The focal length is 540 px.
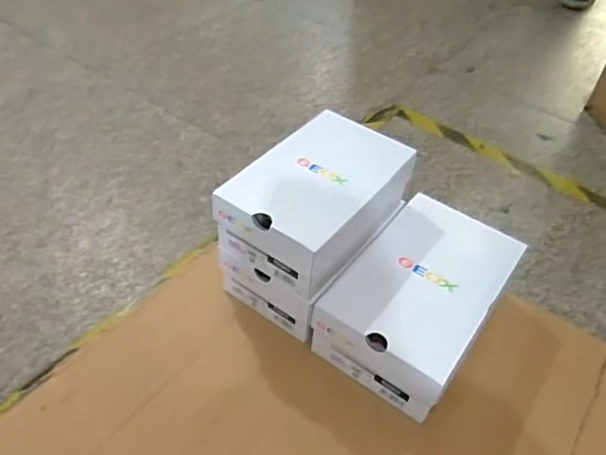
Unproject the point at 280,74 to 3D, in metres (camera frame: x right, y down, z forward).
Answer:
(-0.057, -0.386, 1.360)

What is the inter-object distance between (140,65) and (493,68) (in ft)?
3.034

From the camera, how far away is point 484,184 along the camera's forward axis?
110.4 centimetres

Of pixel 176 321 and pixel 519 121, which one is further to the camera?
pixel 519 121

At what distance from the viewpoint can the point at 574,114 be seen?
133.3 cm

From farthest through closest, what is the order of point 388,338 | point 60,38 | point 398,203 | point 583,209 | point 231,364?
point 60,38, point 583,209, point 398,203, point 231,364, point 388,338

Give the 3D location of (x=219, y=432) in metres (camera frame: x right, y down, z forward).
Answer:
(-0.105, 0.257, 0.677)

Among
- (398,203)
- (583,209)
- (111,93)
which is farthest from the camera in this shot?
(111,93)

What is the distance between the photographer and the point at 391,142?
2.652ft

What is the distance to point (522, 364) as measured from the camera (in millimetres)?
790

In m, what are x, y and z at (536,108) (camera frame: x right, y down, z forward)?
(0.579, -0.296, 1.338)

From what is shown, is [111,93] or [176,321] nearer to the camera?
[176,321]

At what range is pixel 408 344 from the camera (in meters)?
0.680

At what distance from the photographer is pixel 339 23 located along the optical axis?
1588mm

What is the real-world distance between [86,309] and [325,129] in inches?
17.84

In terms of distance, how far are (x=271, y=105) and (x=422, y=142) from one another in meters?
0.359

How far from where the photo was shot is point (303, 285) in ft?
2.310

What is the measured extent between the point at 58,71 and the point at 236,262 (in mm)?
821

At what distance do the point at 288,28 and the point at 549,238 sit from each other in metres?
0.930

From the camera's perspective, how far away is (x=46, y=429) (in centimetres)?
67.9

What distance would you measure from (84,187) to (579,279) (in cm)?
90.2

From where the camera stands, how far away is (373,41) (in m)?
1.513

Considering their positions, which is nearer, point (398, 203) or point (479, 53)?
point (398, 203)
